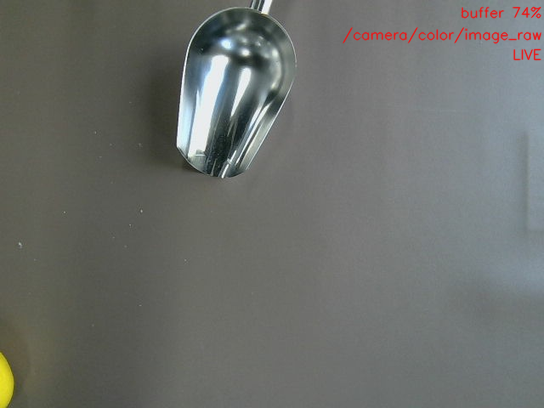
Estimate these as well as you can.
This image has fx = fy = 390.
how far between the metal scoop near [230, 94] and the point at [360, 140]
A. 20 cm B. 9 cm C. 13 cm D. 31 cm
C.
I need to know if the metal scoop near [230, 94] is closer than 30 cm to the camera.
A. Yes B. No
B.
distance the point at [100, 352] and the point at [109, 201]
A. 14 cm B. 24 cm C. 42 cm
A.
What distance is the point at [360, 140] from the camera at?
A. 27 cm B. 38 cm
B.
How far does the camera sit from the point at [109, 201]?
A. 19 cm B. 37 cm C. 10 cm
B.
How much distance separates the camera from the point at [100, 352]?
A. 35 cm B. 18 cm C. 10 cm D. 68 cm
A.
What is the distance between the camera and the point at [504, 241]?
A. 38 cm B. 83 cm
A.
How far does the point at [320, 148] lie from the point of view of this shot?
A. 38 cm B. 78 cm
A.
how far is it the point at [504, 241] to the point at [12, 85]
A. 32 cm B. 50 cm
B.
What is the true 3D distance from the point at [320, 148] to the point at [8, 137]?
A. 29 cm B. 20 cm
A.
